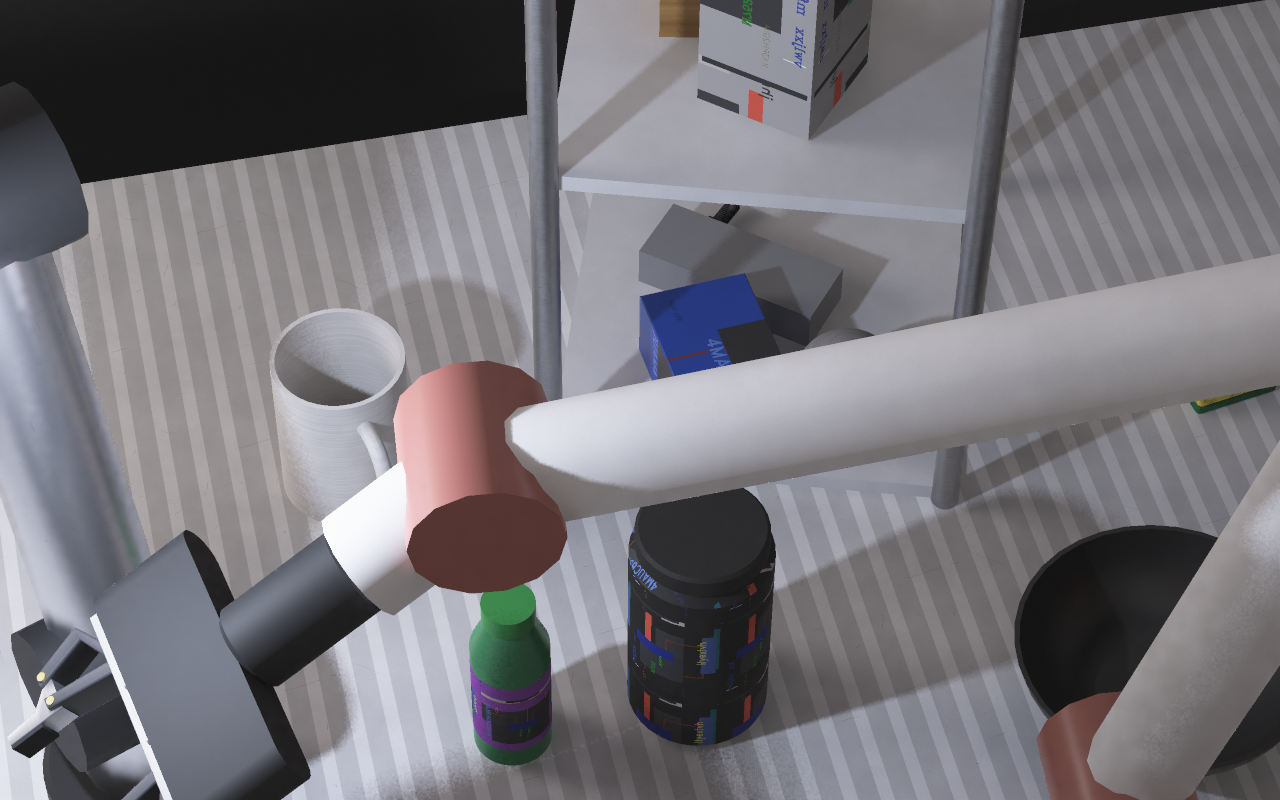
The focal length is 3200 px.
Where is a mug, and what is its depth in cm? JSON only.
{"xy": [335, 376], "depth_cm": 191.8}
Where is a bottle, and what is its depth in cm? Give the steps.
Location: (511, 678)
Edge pixels: (470, 676), (550, 673)
Apparent size = sqrt((550 - 470)**2 + (676 - 673)**2) = 80 px
Real size ~ 4.4 cm
Distance = focal length * real size / apparent size = 3200 * 4.4 / 80 = 176.0 cm
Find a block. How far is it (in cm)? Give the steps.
Location: (730, 250)
Edge pixels: (647, 239), (832, 310)
Apparent size = sqrt((832 - 647)**2 + (310 - 239)**2) = 198 px
Real size ~ 12.5 cm
Distance = focal length * real size / apparent size = 3200 * 12.5 / 198 = 202.0 cm
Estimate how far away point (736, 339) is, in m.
1.924
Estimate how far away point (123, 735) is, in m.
1.662
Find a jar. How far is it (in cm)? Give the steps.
Location: (700, 616)
Edge pixels: (628, 616), (771, 617)
Apparent size = sqrt((771 - 628)**2 + (617 - 616)**2) = 143 px
Real size ~ 7.8 cm
Distance = focal length * real size / apparent size = 3200 * 7.8 / 143 = 174.5 cm
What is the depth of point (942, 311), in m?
2.009
